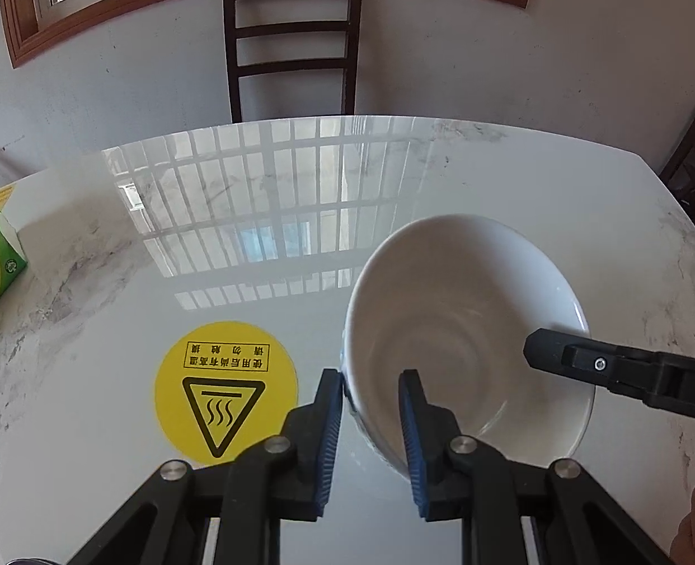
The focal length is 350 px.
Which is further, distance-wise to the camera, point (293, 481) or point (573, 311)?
point (573, 311)

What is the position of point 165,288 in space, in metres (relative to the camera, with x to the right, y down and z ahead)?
(-0.142, 0.004, 0.241)

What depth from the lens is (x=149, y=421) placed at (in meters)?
0.182

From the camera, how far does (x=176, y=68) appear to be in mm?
712

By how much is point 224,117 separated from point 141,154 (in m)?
0.627

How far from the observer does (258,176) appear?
318 mm

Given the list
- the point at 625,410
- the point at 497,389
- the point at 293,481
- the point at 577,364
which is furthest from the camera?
the point at 625,410

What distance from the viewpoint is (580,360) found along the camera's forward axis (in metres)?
0.118

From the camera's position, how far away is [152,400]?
0.191 metres

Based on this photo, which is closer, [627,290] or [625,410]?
[625,410]

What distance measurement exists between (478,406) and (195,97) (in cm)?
99.9

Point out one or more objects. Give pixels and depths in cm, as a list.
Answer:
- table (487, 169): 34.7 cm

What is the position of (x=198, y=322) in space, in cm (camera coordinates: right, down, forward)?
(-10.5, 2.8, 22.6)

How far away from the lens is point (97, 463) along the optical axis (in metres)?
0.159

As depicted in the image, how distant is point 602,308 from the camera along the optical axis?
246mm

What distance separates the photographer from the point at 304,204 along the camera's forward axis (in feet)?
0.975

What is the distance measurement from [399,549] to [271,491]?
139mm

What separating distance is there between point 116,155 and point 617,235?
62.2 cm
